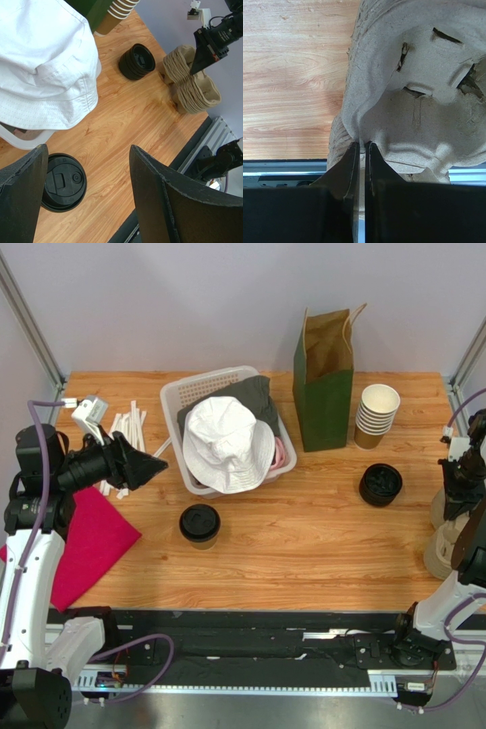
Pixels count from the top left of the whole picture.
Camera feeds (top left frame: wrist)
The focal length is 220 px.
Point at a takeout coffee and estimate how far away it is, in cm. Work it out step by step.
Location: (65, 182)
Edges: (61, 212), (70, 155)
Size in pixels = √((70 − 61)² + (212 − 155)²) = 58 px
Actual size ≈ 8.4 cm
Depth = focal length × actual size / size in pixels = 220 × 8.4 / 58 = 31.9 cm
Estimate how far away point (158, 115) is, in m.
0.66
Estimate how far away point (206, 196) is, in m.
0.07
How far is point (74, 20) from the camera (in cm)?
32.0
